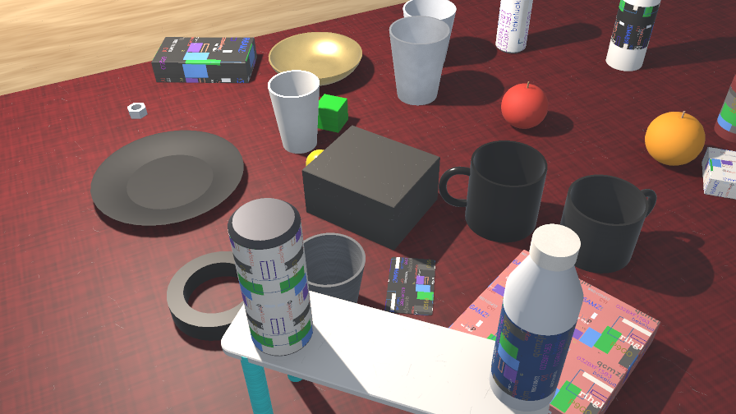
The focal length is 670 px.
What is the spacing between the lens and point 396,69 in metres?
1.040

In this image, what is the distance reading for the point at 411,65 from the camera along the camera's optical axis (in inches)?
39.80

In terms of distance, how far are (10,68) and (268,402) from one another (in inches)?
36.61

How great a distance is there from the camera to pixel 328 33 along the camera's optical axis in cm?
117.5

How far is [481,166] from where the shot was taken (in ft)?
2.809

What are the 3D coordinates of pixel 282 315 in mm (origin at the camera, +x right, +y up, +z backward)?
(-66, -83, -518)

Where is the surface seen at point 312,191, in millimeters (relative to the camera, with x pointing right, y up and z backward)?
(-70, 19, -850)

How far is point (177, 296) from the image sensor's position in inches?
29.46

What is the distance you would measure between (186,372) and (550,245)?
44.0cm

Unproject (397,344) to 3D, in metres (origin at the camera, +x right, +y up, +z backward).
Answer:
(0.025, -0.115, -0.563)

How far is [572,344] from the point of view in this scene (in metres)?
0.676

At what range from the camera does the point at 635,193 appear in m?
0.793

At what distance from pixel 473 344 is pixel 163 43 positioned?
83.5cm

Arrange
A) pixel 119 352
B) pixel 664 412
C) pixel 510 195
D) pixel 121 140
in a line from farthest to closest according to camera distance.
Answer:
pixel 121 140 > pixel 510 195 > pixel 119 352 > pixel 664 412

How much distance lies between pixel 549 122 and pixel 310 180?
40.8 cm

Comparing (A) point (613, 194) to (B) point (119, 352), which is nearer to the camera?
(B) point (119, 352)

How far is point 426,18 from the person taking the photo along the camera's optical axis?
1045mm

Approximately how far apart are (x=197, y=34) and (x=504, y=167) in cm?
75.2

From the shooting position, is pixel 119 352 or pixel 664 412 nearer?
pixel 664 412

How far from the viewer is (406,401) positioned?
1.715ft

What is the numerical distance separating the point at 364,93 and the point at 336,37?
0.469ft

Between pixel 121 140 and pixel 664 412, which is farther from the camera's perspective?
pixel 121 140

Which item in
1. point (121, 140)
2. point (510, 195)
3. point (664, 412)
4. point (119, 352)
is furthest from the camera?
point (121, 140)
